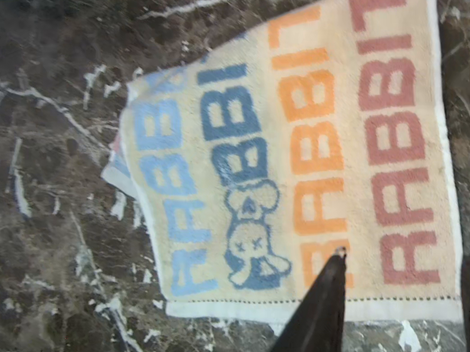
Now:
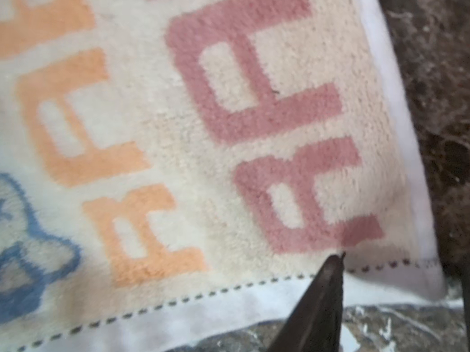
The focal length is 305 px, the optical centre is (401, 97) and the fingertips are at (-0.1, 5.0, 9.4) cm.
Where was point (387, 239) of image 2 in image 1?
[441, 284]
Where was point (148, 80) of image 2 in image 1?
[359, 194]
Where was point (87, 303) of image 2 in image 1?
[295, 290]
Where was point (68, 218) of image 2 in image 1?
[290, 249]
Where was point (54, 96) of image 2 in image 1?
[313, 192]
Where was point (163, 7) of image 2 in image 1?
[374, 168]
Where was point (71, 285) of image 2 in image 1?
[289, 280]
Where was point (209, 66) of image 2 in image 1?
[385, 193]
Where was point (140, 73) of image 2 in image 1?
[356, 190]
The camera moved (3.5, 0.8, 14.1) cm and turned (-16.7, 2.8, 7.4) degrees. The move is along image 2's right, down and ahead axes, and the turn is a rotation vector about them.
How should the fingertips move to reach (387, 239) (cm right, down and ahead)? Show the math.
Match in image 1: (441, 284)
Lens distortion: small, but non-square pixels can throw off triangulation
Depth ≈ 9.6 cm
Right of the camera ≈ -0.4 cm
Down from the camera ≈ 4.2 cm
Offset = (right, down, depth) - fingertips = (-0.4, 4.2, 9.6) - (-0.1, 5.0, 9.4) = (-0.3, -0.8, 0.2) cm
Between the fingers? maybe
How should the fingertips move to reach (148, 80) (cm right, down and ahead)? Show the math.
Match in image 1: (359, 194)
Lens distortion: small
With the camera's turn undone = (359, 194) rotated by (16.7, -2.8, -7.4) degrees = (353, 108)
Parallax in x = 353 - 148 = 205 px
Pixels from centre = 353 - 401 = -48 px
Depth = (focal length × move right - pixels from centre × move ahead) / parallax = (305 × 3.5 - (-48) × 14.1) / 205 = (1067.5 - (-676.8)) / 205 = 1744.3 / 205 = 8.5 cm
Right of the camera = (x - centre x) × depth / focal length = (148 - 401) × 8.5 / 305 = -7.1 cm
Down from the camera = (y - centre y) × depth / focal length = (80 - 97) × 8.5 / 305 = -0.5 cm
Offset = (right, down, depth) - fingertips = (-7.1, -0.5, 8.5) - (-0.1, 5.0, 9.4) = (-7.0, -5.5, -0.9) cm
Between the fingers? no
